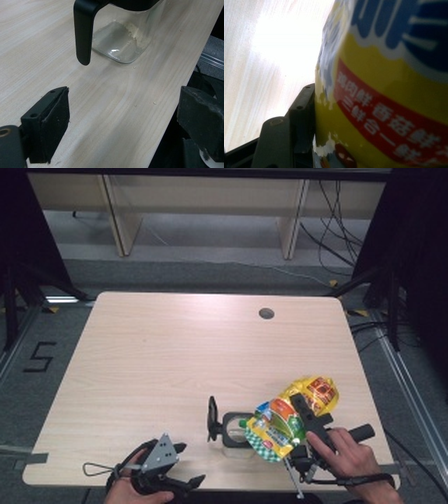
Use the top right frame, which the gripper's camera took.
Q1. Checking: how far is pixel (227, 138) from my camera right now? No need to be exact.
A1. The camera is separated from pixel (227, 138) by 16 cm.

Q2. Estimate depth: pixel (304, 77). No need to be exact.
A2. The camera is separated from pixel (304, 77) by 35 cm.

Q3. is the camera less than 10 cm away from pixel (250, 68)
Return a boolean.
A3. false

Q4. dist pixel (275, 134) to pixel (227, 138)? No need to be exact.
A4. Pixel (227, 138) lies at a distance from pixel (275, 134) of about 13 cm.

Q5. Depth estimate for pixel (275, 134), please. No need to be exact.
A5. The range from the camera to pixel (275, 134) is 7 cm.

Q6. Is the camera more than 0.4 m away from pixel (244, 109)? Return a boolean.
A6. false

